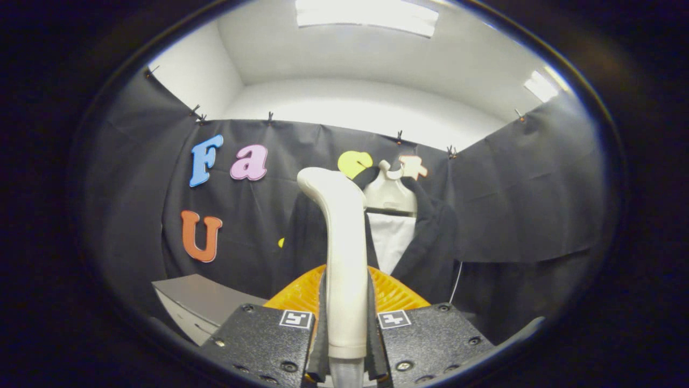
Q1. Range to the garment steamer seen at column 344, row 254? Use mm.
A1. Somewhere near 111 millimeters.

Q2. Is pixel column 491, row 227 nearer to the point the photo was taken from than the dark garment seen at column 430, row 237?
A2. no

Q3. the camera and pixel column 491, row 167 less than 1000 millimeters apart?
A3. yes

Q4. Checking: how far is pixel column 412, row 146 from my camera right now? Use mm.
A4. That's 1024 millimeters.

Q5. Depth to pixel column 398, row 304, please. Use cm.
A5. 7.5 centimeters, roughly.

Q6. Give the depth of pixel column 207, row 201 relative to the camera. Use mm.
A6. Close to 671 millimeters.

